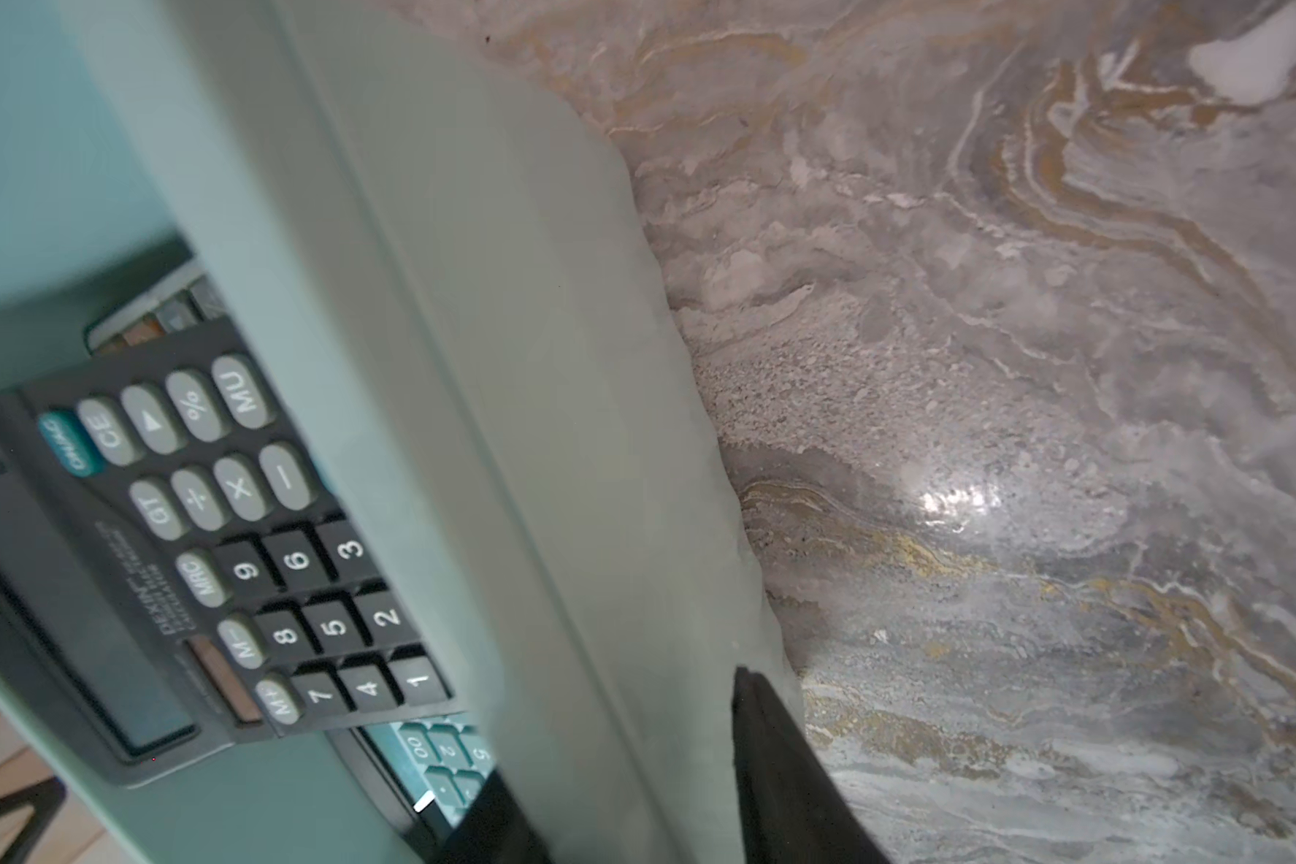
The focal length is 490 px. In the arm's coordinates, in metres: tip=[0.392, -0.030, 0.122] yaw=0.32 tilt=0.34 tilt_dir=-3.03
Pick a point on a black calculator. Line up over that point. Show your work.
Black calculator: pixel (201, 621)
Going straight down, the gripper lands at: (759, 445)
Offset right in the picture ≈ -0.150 m
Offset up in the picture ≈ -0.029 m
Picture right, in the arm's axes = (cos(yaw), sin(yaw)) = (cos(0.32), sin(0.32)) = (0.949, 0.315)
Picture up, in the arm's axes = (-sin(yaw), cos(yaw)) = (-0.315, 0.949)
Move = offset right × picture right + offset up × picture up = -0.150 × (0.949, 0.315) + (-0.029) × (-0.315, 0.949) = (-0.133, -0.075) m
Goal = tip + move = (0.392, -0.030) + (-0.133, -0.075) = (0.259, -0.105) m
Distance to move = √((-0.133)² + (-0.075)²) = 0.153 m
Already lined up (within 0.02 m)? 0.153 ≥ 0.02, so no
